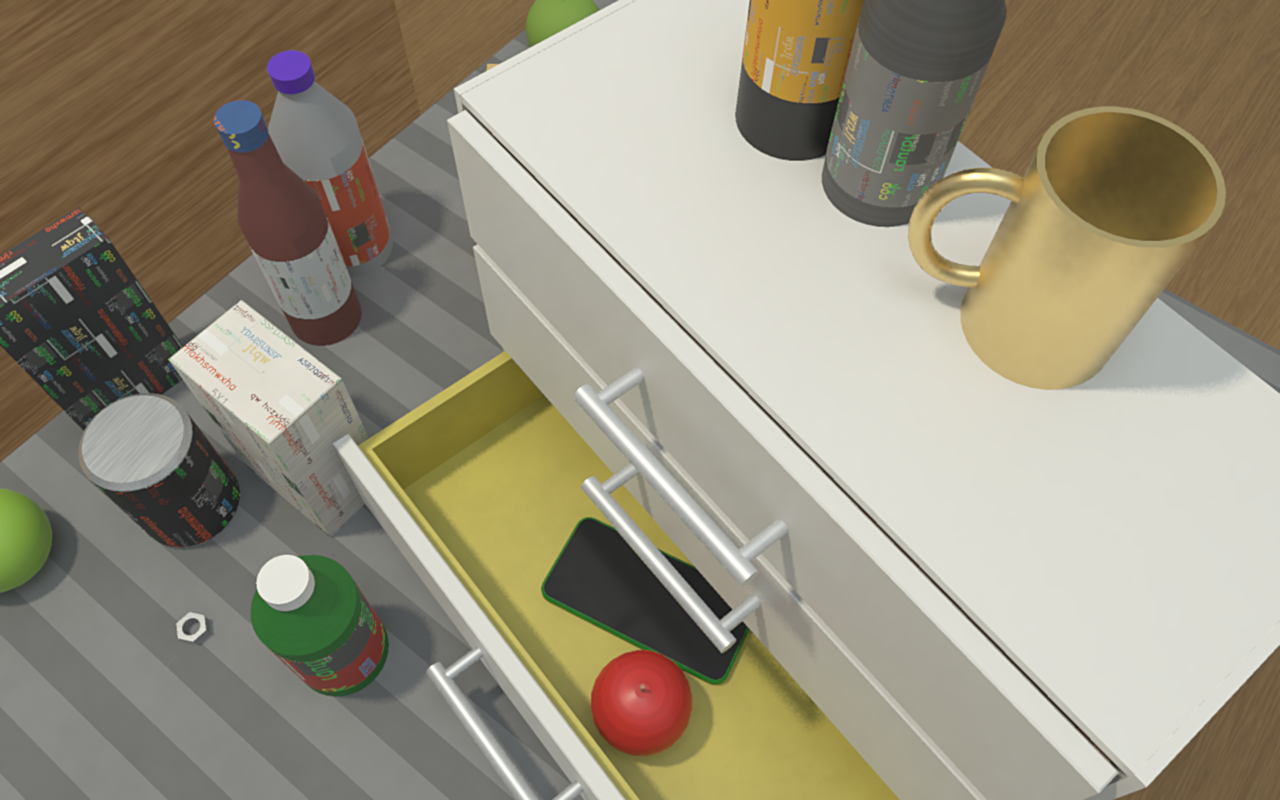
What's the range from the camera to the phone at (638, 600)? (Unit: centimetres) 73.9 cm
Distance between the can at (160, 470) and the bottle at (329, 161) please
(Unit: centimetres) 25.8 cm
Work out how far the can at (160, 470) is from the camera's viewpoint. (Unit: centimetres) 68.2 cm
Straight-line distance, the nut at (188, 623) to the point at (1147, 255)? (Unit: centimetres) 65.9 cm
which of the point at (761, 797) and the point at (265, 483) does the camera see from farther away the point at (265, 483)
So which is further, the bottle at (329, 161) or the point at (1122, 788)? the bottle at (329, 161)
Judging by depth only, is the point at (827, 781) nearer to the viewer than the point at (833, 166)? nope
